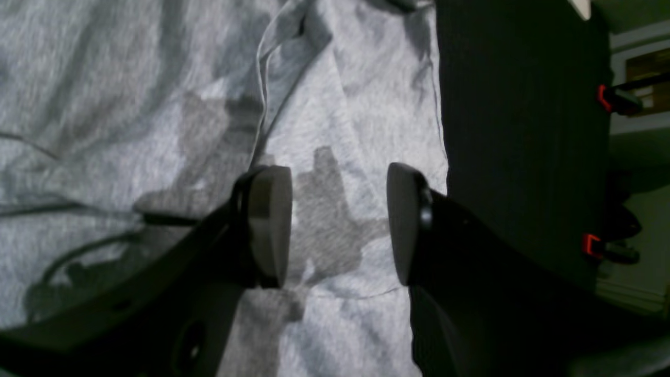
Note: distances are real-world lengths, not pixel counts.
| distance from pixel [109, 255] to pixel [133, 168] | 0.044 meters |
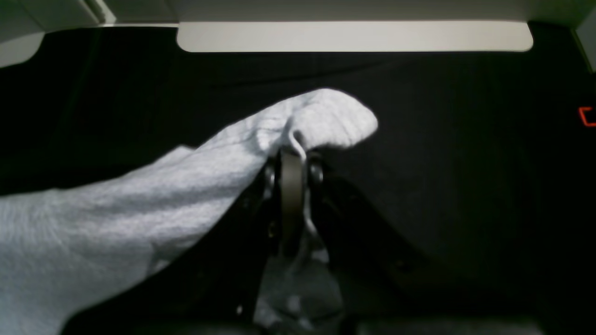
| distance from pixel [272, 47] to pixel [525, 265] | 0.448 meters |
